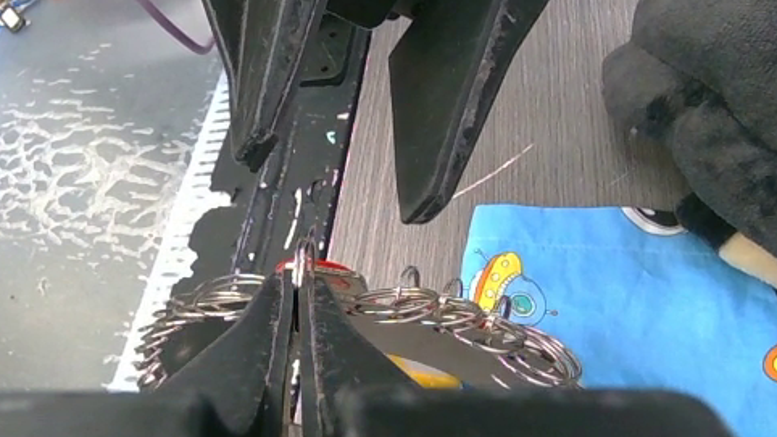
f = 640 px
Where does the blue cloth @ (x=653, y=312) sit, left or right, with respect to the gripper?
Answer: Right
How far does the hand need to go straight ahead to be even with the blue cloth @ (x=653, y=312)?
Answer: 88 mm
